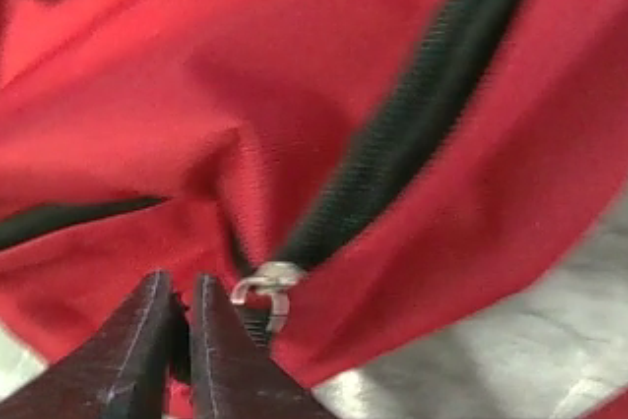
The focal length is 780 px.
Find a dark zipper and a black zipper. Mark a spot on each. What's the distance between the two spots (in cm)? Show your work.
Dark zipper: pixel (418, 115), depth ≈ 14.9 cm
Black zipper: pixel (32, 223), depth ≈ 24.8 cm
Gap in the image plane ≈ 10.0 cm
Depth gap = 24.8 − 14.9 = 9.9 cm
Straight-line distance = √(gap in the image plane² + depth gap²) = √(10.0² + 9.9²) = 14.1 cm
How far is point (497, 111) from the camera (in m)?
0.148
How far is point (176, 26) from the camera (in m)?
0.300
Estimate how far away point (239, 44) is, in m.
0.212
